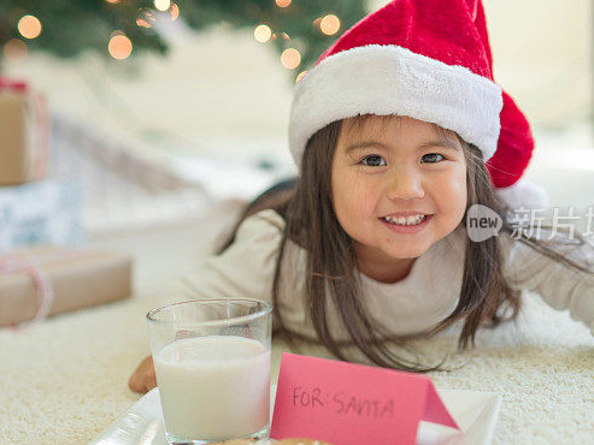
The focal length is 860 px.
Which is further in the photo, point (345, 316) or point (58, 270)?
point (58, 270)

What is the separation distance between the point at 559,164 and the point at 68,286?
141cm

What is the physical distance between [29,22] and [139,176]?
1.52 feet

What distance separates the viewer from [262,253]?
39.8 inches

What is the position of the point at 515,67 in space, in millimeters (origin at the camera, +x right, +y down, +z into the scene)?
(765, -544, 3085)

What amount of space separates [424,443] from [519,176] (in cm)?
44

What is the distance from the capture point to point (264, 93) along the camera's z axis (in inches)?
130

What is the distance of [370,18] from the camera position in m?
0.92

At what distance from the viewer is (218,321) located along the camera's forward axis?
0.70 m

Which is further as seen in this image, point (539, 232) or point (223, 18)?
point (223, 18)

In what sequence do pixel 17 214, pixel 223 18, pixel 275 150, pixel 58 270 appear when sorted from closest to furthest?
pixel 58 270, pixel 17 214, pixel 223 18, pixel 275 150

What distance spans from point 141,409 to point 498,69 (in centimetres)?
257

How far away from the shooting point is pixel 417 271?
997mm

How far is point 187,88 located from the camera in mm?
3322

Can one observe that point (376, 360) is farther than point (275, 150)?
No

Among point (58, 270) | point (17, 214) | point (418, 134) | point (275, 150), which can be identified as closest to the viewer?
point (418, 134)

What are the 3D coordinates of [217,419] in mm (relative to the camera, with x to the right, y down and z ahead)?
(-64, 160, 698)

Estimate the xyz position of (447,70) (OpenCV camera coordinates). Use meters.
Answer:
(0.15, -0.15, 0.86)

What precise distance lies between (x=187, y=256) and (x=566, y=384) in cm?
83

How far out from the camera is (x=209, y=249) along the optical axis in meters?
1.57

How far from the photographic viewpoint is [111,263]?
1.26 metres

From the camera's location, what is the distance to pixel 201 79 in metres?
3.34

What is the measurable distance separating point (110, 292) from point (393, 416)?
0.70 m
